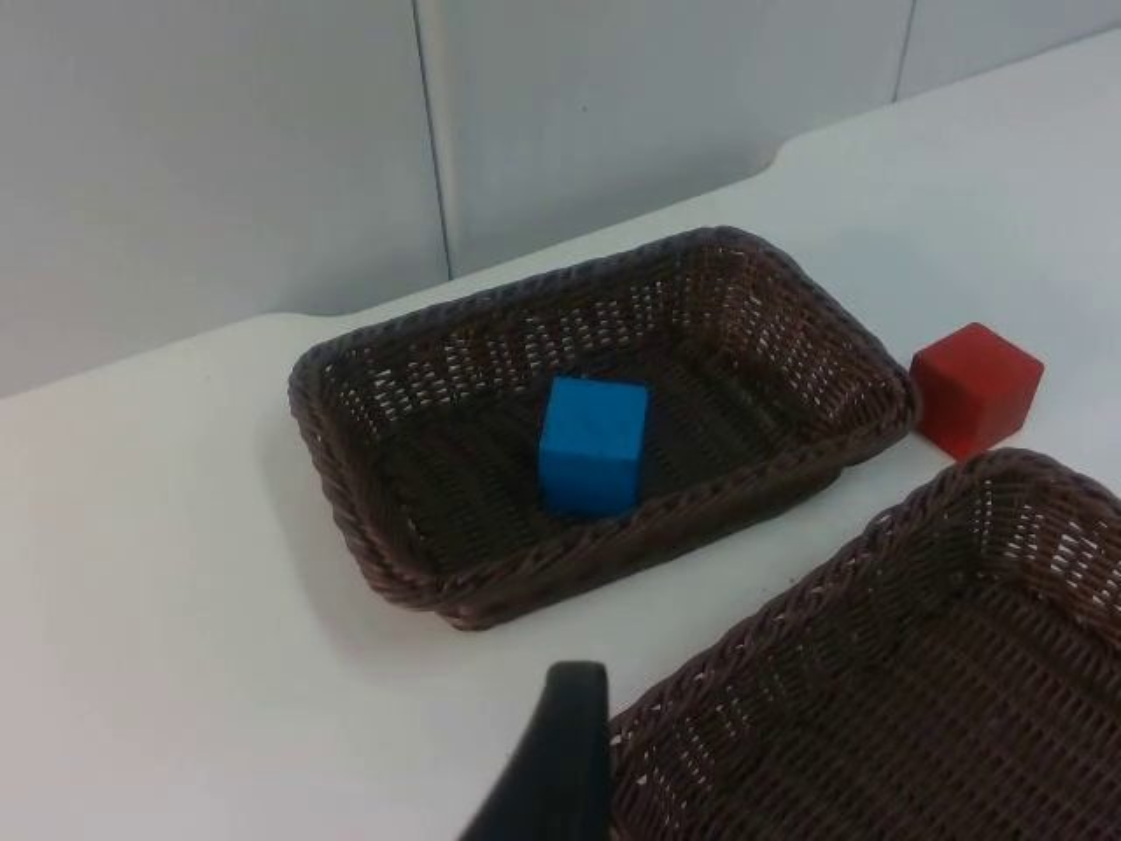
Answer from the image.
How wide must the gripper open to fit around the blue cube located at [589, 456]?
49 mm
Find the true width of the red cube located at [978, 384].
75 mm
